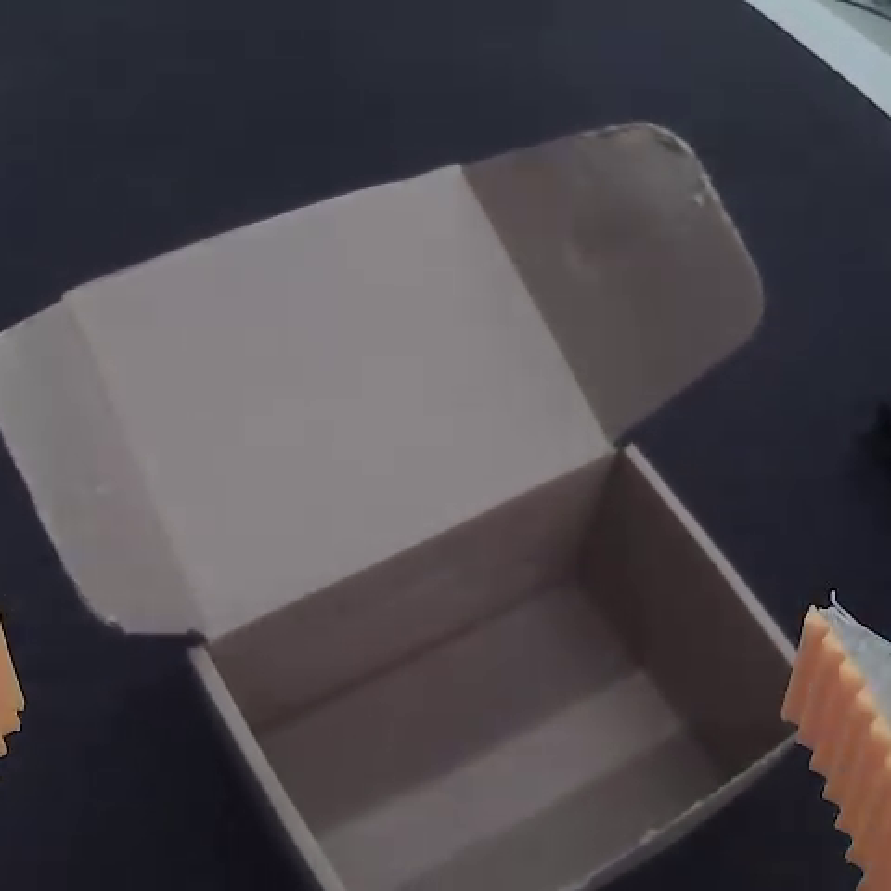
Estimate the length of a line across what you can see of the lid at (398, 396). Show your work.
Physical size ≈ 12.6 cm
Endpoints: (310, 207), (458, 523)
Size in the image = √((458 − 310)² + (523 − 207)²) = 349 px
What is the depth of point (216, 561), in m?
0.322
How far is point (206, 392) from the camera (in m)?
0.335
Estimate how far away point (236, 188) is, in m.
0.589
